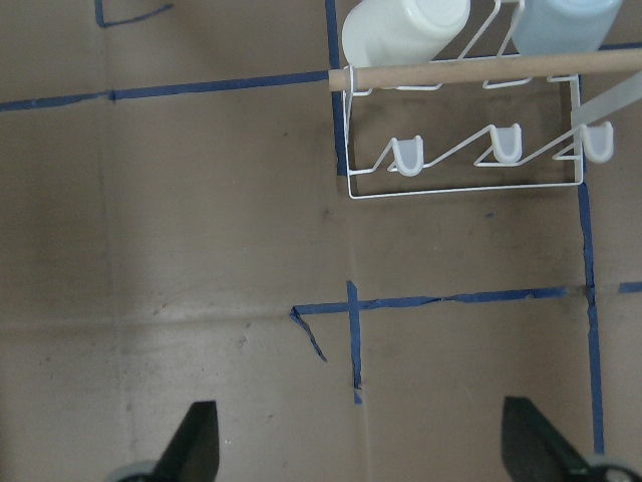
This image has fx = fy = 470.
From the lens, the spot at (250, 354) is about 488 millimetres away.
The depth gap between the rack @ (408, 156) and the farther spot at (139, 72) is 172 millimetres.
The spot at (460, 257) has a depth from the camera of 475 millimetres.
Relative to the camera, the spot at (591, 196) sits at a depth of 467 millimetres.
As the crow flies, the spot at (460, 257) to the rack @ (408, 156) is 195 millimetres.
